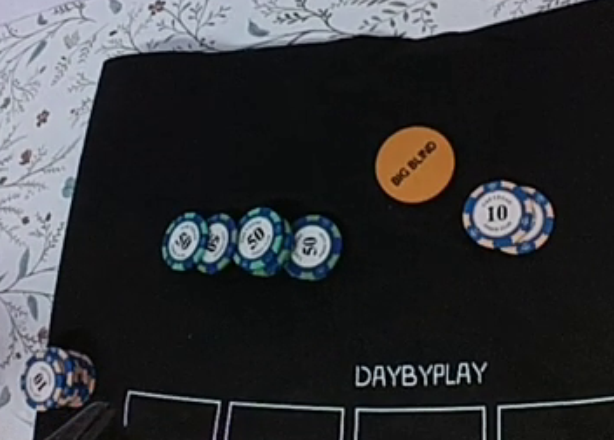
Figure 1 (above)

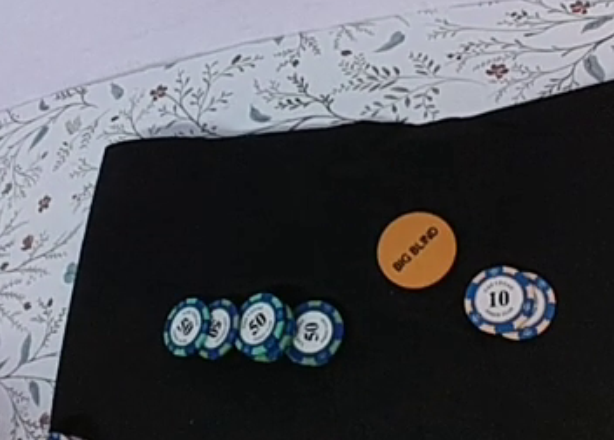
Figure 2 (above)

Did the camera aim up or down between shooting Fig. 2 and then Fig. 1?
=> Down
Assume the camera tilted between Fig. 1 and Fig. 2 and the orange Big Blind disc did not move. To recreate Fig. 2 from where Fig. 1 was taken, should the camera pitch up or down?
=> Up
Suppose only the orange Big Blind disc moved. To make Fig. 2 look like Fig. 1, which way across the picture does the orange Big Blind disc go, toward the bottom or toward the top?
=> Toward the top
